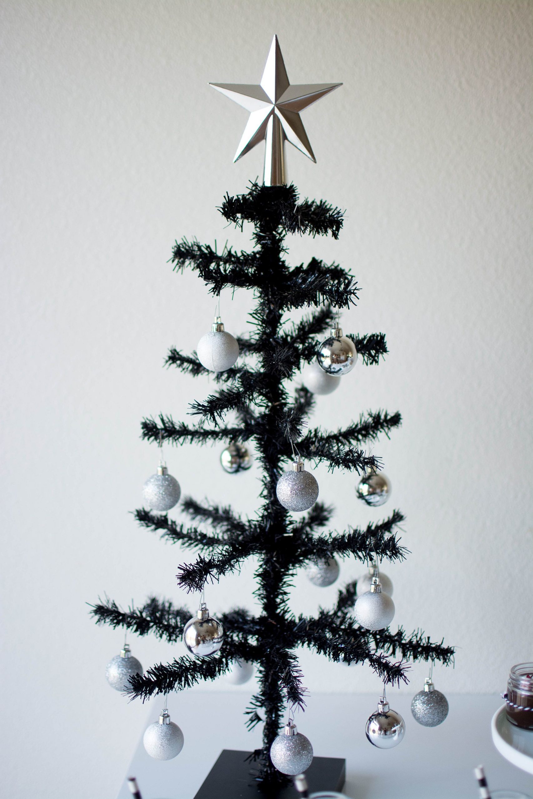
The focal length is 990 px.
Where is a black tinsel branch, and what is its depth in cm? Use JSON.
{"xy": [189, 433], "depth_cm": 101.1}
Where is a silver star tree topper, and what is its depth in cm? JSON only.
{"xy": [275, 114], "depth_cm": 96.4}
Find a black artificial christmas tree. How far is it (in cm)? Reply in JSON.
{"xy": [271, 438], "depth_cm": 99.7}
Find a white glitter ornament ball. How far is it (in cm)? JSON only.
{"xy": [217, 348], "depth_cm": 94.1}
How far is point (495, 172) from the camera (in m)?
1.258
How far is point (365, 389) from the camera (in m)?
1.308
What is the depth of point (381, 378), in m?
1.306
